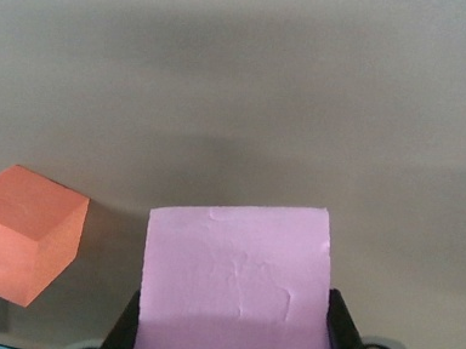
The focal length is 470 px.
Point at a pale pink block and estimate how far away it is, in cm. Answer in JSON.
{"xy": [236, 286], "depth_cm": 13.9}
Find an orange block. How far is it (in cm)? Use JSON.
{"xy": [15, 227], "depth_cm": 28.6}
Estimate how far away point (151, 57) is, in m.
0.29
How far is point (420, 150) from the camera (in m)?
0.28
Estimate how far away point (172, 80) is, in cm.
29.2
